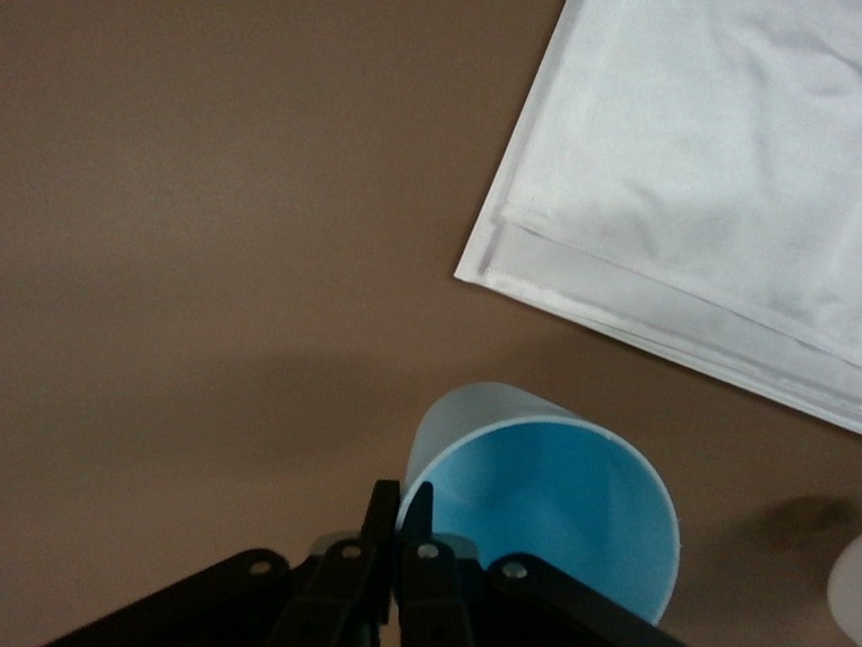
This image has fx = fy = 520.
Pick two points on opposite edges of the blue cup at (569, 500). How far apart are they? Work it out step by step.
True size ≈ 7.8 cm
Endpoints: (413, 448), (677, 536)
Size in pixels = √((677 − 413)² + (536 − 448)²) = 278 px
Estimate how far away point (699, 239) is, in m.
0.306
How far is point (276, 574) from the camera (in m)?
0.108
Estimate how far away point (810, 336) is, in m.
0.319
